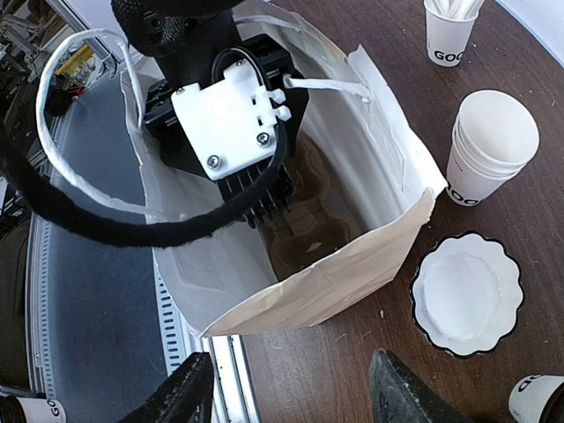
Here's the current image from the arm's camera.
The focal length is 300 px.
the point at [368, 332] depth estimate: 329 millimeters.
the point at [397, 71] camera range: 449 millimeters.
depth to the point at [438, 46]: 396 millimeters.
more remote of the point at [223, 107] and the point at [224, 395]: The point at [224, 395].
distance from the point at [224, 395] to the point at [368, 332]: 209 millimeters.
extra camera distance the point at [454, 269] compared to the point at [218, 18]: 175 millimeters.
